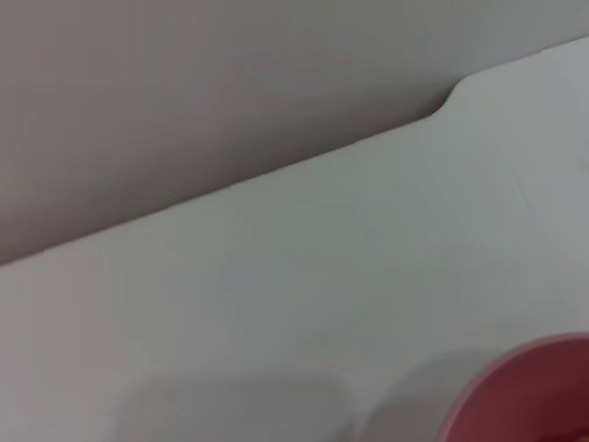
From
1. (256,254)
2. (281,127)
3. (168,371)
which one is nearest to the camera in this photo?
(168,371)

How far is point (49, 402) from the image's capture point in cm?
26.2

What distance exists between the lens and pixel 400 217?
13.58 inches

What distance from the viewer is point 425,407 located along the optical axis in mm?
274

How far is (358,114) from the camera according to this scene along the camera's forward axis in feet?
1.320

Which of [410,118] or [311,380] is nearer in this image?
[311,380]

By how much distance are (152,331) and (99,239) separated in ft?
0.213

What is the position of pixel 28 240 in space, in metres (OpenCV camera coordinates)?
(-0.149, 0.011, 0.333)

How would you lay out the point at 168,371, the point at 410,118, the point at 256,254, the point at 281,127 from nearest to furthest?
the point at 168,371 < the point at 256,254 < the point at 281,127 < the point at 410,118

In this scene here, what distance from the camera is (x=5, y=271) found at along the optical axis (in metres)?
0.302

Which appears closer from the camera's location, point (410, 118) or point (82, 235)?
point (82, 235)

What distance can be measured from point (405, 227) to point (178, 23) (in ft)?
0.540

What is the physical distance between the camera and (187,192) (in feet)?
1.217

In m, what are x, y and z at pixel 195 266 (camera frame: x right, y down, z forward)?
(-0.052, 0.024, 0.312)

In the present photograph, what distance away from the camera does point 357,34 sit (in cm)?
34.7

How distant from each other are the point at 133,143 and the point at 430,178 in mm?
178

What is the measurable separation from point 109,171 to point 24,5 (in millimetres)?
106

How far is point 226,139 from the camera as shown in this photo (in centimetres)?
35.6

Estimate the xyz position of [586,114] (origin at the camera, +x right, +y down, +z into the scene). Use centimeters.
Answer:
(20.3, -7.4, 41.8)

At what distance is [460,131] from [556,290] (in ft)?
0.419

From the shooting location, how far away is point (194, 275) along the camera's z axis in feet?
1.013

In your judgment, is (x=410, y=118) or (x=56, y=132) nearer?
(x=56, y=132)

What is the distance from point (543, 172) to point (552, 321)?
11.1cm
